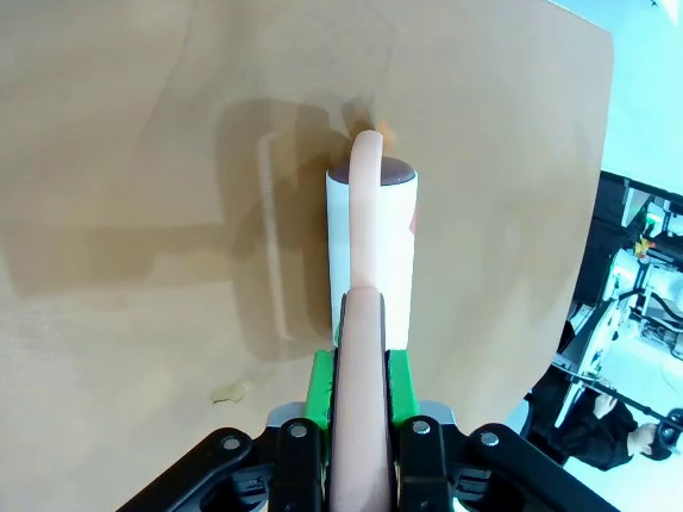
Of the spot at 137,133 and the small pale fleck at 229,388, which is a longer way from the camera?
small pale fleck at 229,388
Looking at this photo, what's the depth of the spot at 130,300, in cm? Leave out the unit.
15.4
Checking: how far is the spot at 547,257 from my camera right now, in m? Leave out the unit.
0.483
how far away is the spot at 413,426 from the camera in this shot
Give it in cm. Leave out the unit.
10.2
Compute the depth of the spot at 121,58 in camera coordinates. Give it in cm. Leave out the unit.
12.2
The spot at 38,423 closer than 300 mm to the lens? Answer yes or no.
yes
